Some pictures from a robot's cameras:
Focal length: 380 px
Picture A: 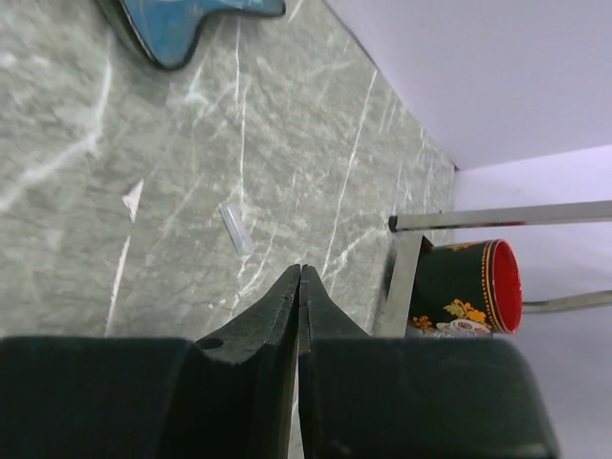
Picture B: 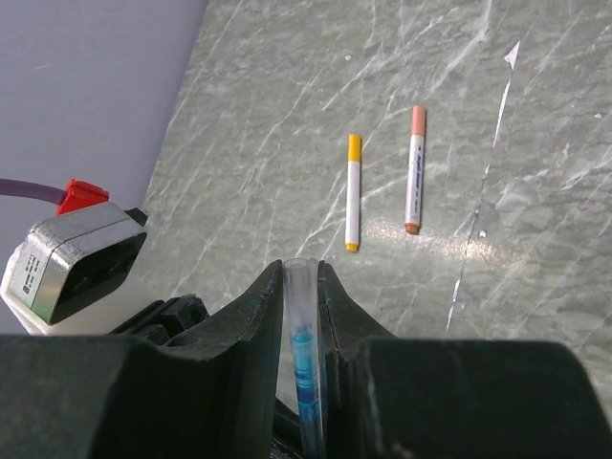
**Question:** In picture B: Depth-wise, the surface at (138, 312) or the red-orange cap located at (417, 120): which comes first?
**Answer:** surface at (138, 312)

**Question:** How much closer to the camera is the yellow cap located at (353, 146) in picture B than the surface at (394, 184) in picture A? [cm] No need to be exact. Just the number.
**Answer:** 13

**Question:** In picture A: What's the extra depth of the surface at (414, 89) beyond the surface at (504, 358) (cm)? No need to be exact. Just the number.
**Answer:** 54

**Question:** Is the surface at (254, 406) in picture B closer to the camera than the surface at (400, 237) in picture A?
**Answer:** Yes.

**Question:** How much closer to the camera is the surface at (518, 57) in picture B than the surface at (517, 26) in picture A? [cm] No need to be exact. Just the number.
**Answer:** 12

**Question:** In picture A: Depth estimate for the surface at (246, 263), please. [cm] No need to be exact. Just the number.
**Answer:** 30

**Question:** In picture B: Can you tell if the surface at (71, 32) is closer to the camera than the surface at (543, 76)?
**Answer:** No.

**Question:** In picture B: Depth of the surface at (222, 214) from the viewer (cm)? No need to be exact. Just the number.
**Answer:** 50

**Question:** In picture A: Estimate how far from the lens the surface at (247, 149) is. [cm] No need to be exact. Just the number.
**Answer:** 31

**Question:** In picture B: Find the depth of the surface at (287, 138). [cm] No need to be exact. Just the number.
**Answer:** 46

